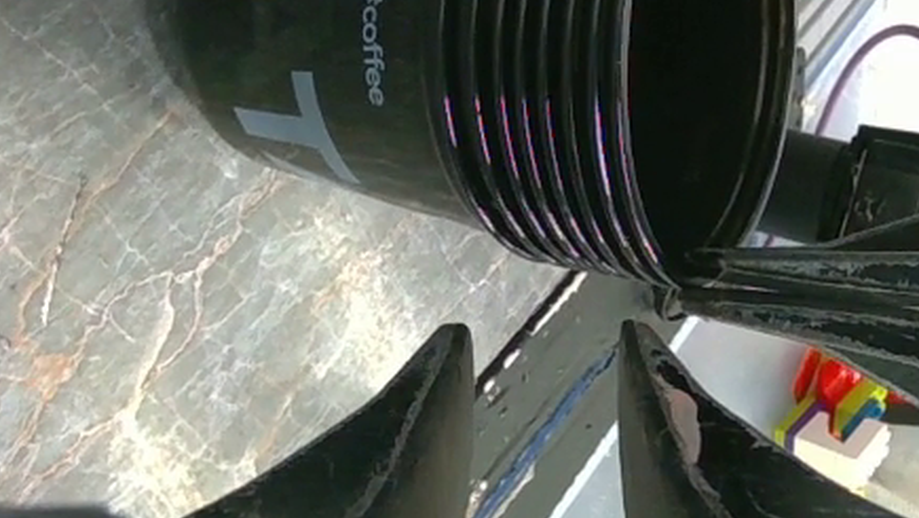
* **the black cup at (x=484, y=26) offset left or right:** Left by 0.3 in.
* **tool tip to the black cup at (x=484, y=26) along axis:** 1.5 in.
